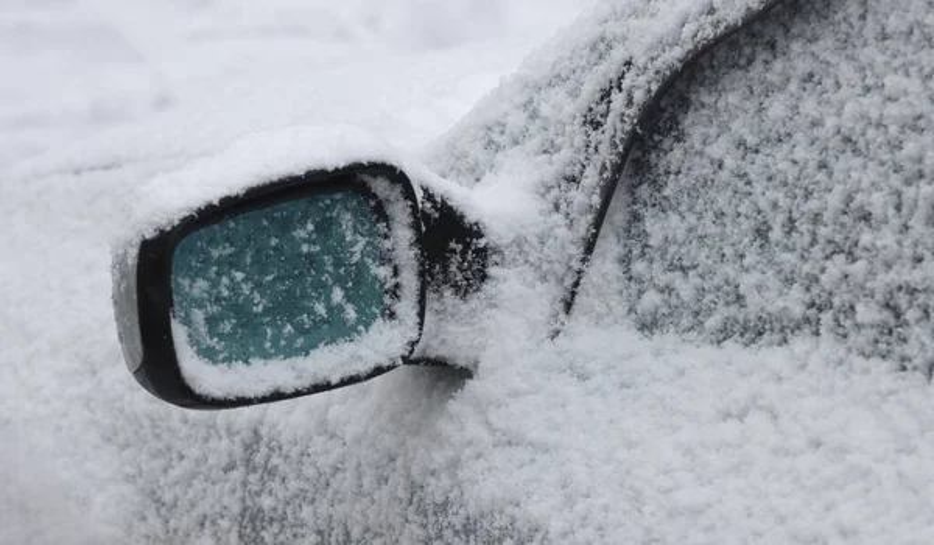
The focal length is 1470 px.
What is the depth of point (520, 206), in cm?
116.1
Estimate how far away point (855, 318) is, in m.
1.01
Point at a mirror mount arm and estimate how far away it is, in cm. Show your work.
Position in the image: (452, 248)
Edge pixels: (428, 190), (469, 295)
Apparent size = sqrt((469 - 428)^2 + (295 - 190)^2) = 113 px
Physical size ≈ 8.7 cm
Depth = focal length * physical size / apparent size = 1470 * 8.7 / 113 = 113.2 cm
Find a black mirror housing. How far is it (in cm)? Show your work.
Position in the image: (282, 366)
Edge pixels: (123, 348), (419, 245)
Apparent size = sqrt((419 - 123)^2 + (348 - 245)^2) = 313 px
Physical size ≈ 22.5 cm
Depth = focal length * physical size / apparent size = 1470 * 22.5 / 313 = 105.7 cm
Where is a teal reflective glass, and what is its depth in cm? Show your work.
Position in the image: (280, 279)
Edge pixels: (173, 313), (379, 248)
Apparent size = sqrt((379 - 173)^2 + (313 - 248)^2) = 216 px
Physical size ≈ 15.7 cm
Depth = focal length * physical size / apparent size = 1470 * 15.7 / 216 = 106.8 cm
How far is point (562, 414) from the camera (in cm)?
110.6
